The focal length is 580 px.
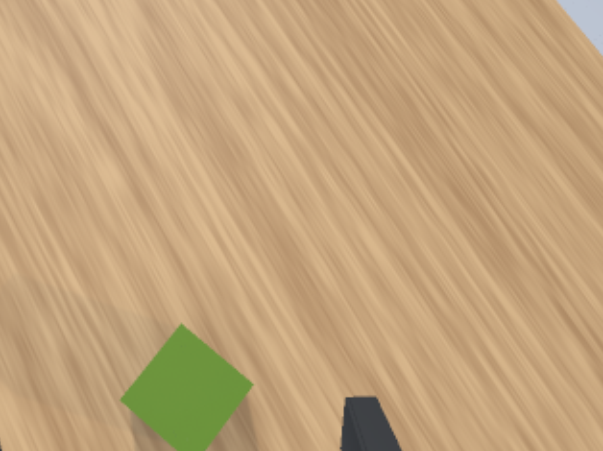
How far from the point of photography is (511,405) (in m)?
0.248

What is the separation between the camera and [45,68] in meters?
0.239

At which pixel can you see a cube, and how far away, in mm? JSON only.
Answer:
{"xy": [187, 394], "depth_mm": 192}

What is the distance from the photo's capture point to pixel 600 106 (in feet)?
0.954

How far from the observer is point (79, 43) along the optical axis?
0.802 feet

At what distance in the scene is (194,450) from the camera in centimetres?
18.9

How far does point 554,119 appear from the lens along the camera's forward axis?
284mm
